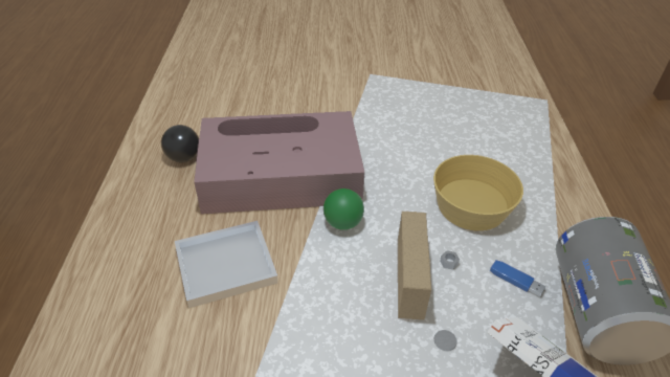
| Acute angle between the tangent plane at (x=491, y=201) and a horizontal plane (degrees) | 0 |
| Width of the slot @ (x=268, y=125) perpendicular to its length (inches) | 1.2 |
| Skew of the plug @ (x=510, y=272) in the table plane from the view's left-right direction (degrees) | 37 |
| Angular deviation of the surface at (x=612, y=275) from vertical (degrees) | 64 |
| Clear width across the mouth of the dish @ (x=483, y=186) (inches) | 3.6 |
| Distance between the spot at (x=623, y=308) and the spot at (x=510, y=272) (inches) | 4.6 |
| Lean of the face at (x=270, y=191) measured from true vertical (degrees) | 0 |
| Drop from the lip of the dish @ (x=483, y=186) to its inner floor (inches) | 1.1 |
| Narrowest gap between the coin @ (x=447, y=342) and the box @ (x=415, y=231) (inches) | 0.6 |
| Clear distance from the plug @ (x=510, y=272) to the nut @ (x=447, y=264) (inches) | 1.2 |
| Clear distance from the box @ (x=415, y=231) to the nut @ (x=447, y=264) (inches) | 0.7 |
